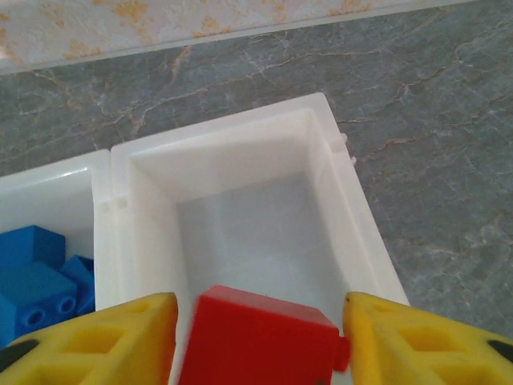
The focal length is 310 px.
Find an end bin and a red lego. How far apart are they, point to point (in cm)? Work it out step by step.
End bin: pixel (232, 160), depth ≈ 19.2 cm
Red lego: pixel (260, 333), depth ≈ 8.3 cm
Offset across the image ≈ 5.8 cm
Depth offset = 19.2 - 8.3 = 10.9 cm
Straight-line distance = √(offset across the image² + depth offset²) = √(5.8² + 10.9²) = 12.3 cm
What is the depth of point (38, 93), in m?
0.300
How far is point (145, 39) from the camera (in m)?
0.319
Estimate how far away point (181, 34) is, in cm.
32.2
